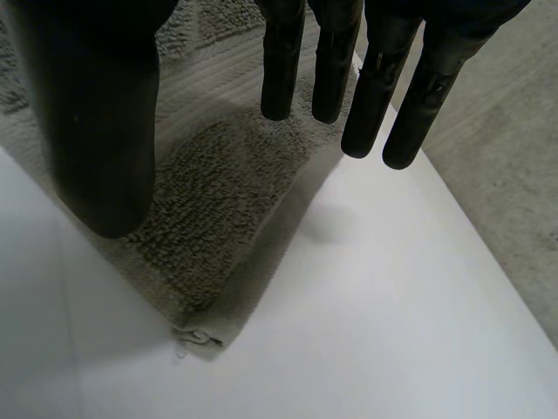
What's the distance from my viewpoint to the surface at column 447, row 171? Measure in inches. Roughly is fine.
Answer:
21
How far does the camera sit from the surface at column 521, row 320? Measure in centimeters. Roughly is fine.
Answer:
42
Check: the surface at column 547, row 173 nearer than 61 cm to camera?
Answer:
Yes
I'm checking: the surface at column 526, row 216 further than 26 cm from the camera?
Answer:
Yes
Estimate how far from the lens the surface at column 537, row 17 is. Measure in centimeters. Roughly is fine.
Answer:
47
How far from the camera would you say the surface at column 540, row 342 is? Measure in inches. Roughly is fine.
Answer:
16
